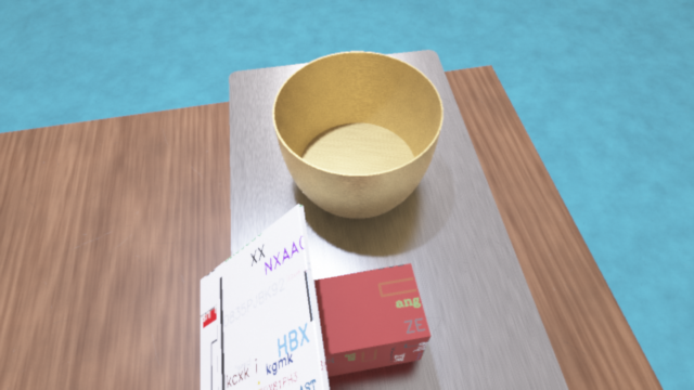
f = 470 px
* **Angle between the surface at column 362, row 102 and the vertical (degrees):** 13
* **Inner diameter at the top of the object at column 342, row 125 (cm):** 12.5
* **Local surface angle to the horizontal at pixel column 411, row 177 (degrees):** 87
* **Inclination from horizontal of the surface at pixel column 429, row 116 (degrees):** 86
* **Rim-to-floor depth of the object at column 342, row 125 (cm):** 7.3
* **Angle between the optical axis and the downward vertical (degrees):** 34
